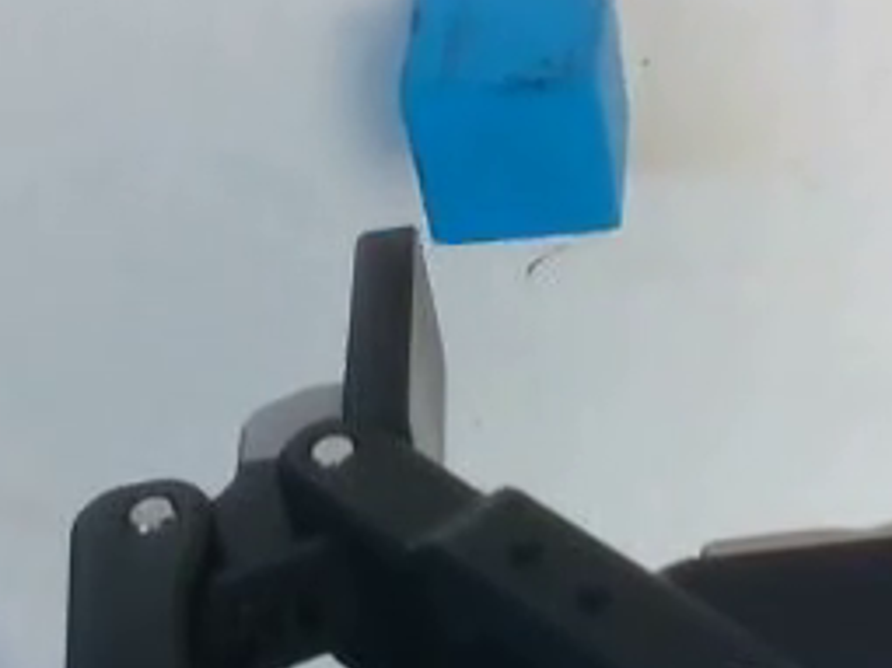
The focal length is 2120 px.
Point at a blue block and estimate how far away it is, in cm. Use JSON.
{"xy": [519, 96], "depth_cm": 50.5}
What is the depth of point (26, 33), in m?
0.567
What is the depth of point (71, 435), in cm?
67.6
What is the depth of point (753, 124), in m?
0.565
